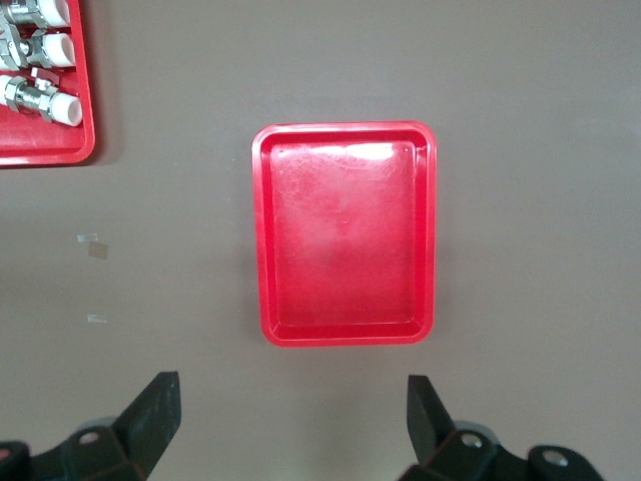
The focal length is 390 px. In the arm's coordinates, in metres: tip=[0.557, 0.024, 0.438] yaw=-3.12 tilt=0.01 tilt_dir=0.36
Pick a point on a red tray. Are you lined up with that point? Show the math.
Red tray: pixel (347, 242)
Going straight down, the gripper lands at: (316, 246)
Gap right in the picture ≈ 0.047 m
Gap up in the picture ≈ 0.006 m
Picture right, in the arm's axes = (cos(yaw), sin(yaw)) = (cos(-3.12), sin(-3.12)) = (-1.000, -0.022)
Picture up, in the arm's axes = (-sin(yaw), cos(yaw)) = (0.022, -1.000)
Move = gap right × picture right + gap up × picture up = 0.047 × (-1.000, -0.022) + 0.006 × (0.022, -1.000) = (-0.047, -0.007) m
Goal = tip + move = (0.557, 0.024) + (-0.047, -0.007) = (0.510, 0.017) m
Distance to move = √((-0.047)² + (-0.007)²) = 0.048 m
Lined up (within 0.02 m)? 0.048 ≥ 0.02, so no
